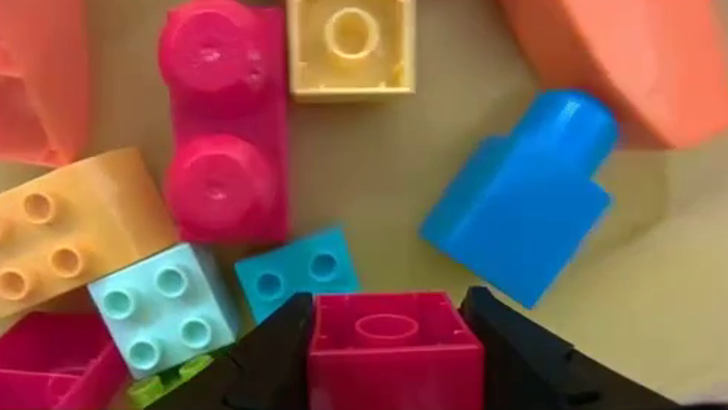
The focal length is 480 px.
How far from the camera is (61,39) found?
0.13m

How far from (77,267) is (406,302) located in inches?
3.62

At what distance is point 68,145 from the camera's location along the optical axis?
0.13 meters

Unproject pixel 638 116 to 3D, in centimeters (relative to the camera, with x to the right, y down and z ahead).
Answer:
(7.2, -2.3, 13.0)

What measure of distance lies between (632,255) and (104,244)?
0.17 metres

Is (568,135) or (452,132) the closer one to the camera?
(568,135)

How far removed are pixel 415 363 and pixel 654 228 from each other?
0.13 meters

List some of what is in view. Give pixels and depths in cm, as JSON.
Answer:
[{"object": "red block", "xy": [394, 367], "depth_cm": 7.8}, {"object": "mint block", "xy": [163, 305], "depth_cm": 13.1}, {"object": "pale yellow block", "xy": [351, 30], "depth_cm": 12.7}, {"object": "blue block", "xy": [523, 196], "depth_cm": 12.8}, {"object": "small teal block", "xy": [296, 270], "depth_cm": 13.7}, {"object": "orange four-stud block", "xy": [52, 244], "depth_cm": 12.7}]

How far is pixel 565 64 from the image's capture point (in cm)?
13.8

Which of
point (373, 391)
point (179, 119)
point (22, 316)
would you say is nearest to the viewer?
point (373, 391)

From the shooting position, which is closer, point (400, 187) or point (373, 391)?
point (373, 391)

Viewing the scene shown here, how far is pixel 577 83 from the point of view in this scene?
14.0 centimetres

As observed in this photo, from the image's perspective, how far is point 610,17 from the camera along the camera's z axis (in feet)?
0.41

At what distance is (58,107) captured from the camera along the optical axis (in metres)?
0.12

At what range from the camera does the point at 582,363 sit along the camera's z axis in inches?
2.79

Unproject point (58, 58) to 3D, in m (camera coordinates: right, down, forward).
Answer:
(-0.083, -0.040, 0.126)

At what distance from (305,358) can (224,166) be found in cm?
5.3

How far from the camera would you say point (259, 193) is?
11.6 cm
